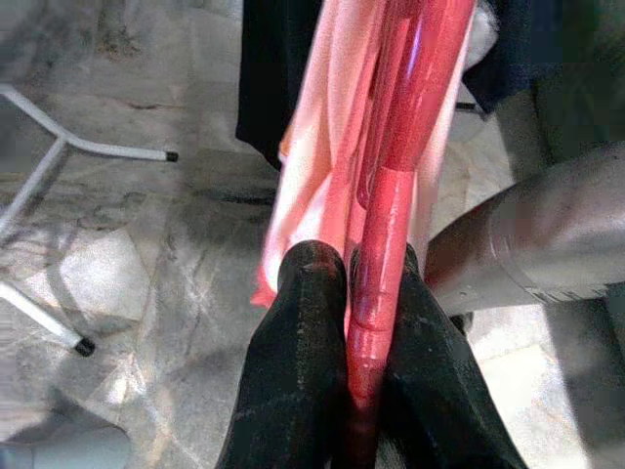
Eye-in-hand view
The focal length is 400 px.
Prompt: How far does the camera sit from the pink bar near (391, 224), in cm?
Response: Approx. 6.0 centimetres

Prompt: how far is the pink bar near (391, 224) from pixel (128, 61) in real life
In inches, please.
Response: Approx. 53.9 inches

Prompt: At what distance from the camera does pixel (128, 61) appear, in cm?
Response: Approx. 118.5 centimetres

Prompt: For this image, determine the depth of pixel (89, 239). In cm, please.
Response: Approx. 87.4 centimetres

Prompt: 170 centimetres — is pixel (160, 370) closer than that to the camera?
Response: Yes

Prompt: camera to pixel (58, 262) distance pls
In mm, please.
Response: Approx. 844 millimetres

